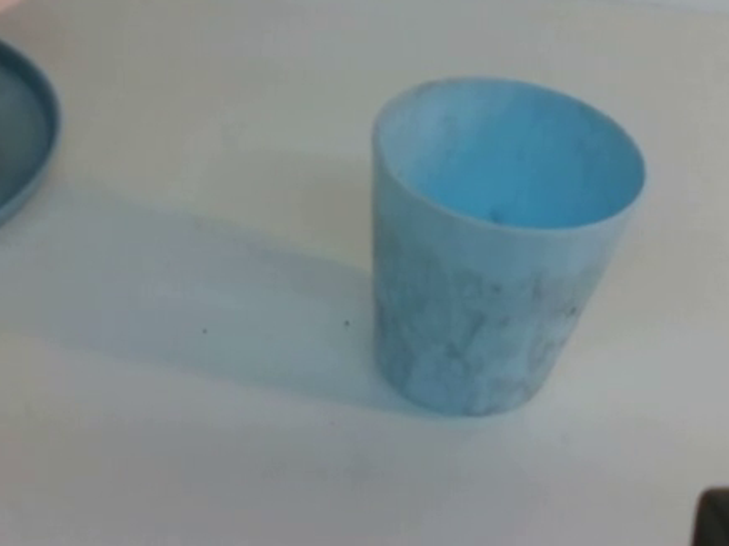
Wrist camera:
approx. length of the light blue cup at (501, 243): 104 mm
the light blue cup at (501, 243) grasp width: 68 mm
